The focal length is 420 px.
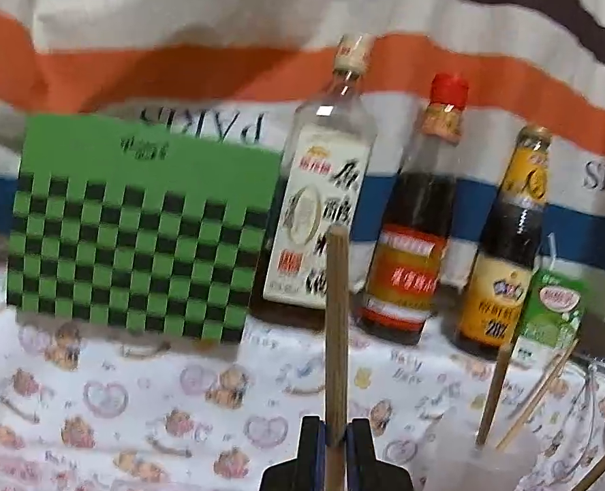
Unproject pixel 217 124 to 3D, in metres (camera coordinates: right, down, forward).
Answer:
(-0.082, -0.118, 0.389)

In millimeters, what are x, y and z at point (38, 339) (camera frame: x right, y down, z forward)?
(-195, 59, 258)

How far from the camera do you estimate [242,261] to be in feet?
0.873

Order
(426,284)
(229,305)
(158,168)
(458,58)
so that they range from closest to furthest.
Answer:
(158,168) → (229,305) → (426,284) → (458,58)

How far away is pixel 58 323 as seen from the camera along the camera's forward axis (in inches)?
10.31

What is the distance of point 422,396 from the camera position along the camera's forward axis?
339 millimetres

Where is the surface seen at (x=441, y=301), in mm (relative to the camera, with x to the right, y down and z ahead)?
(151, 58, 436)

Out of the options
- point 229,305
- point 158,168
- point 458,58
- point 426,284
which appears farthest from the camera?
point 458,58

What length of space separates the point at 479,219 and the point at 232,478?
0.334 m

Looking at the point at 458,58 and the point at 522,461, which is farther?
the point at 458,58

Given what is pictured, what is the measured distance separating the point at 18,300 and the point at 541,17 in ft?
1.752

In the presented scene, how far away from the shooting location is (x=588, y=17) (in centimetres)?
37.4

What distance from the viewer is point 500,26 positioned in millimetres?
363

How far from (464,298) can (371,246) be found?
11.5cm

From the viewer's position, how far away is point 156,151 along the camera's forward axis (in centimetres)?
24.3

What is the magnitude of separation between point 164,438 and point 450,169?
13.14 inches

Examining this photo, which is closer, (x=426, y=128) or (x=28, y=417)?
(x=28, y=417)

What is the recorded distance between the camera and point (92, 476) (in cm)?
27.3

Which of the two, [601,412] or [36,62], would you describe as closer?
[36,62]

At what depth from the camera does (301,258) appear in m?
0.329

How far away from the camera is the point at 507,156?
14.91 inches

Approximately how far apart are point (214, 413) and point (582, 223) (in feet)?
1.494

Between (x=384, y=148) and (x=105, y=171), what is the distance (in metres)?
0.233
